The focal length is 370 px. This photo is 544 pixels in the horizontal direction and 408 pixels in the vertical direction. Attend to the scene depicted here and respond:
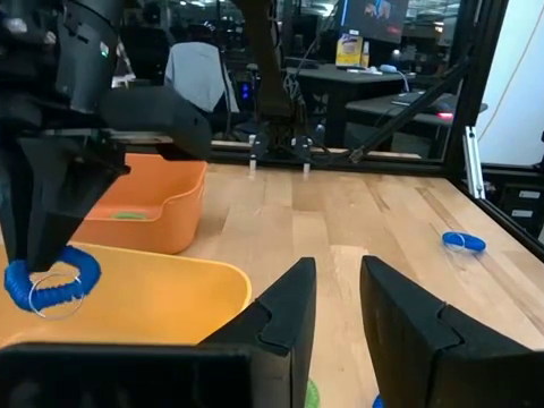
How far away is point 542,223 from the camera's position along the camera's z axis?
2.566 feet

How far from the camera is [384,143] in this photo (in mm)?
873

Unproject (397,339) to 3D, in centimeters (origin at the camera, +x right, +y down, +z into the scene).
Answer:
(2.5, 2.7, 7.2)

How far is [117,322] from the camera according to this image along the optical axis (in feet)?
0.98

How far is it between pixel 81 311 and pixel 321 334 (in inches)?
7.80

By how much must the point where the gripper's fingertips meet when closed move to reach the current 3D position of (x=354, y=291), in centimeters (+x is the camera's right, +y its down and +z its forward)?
(6.8, 7.2, 27.1)

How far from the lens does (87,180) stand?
0.22m

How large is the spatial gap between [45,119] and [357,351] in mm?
273

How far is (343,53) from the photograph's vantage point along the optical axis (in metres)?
1.80

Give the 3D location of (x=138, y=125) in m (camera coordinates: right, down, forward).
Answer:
(-0.068, -0.041, 0.196)

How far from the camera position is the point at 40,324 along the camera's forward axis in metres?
0.31

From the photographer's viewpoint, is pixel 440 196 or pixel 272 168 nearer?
pixel 440 196

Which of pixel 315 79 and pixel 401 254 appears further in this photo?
pixel 315 79

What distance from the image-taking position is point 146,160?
512 millimetres

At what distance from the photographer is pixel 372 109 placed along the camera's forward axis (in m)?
1.31

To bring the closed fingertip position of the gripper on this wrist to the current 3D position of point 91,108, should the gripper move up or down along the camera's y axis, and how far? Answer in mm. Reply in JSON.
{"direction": "up", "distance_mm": 69}

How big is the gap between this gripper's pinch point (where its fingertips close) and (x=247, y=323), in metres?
0.05

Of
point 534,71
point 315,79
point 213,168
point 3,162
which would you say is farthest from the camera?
point 534,71

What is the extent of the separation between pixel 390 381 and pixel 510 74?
3310 mm

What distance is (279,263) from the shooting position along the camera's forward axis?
42.4 cm

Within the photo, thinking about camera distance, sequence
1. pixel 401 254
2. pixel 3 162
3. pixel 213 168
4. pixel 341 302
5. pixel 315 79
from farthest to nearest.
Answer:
pixel 315 79 > pixel 213 168 > pixel 401 254 > pixel 341 302 > pixel 3 162

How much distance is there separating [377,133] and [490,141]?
103.62 inches

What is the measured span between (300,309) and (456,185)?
75.5 centimetres

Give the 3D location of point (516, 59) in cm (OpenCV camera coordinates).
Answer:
(184.5, -109.4, 261.4)

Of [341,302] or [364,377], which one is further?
[341,302]

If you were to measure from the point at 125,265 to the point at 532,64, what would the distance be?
3.32m

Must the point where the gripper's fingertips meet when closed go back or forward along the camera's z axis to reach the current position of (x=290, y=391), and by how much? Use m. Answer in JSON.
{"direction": "back", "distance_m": 0.052}
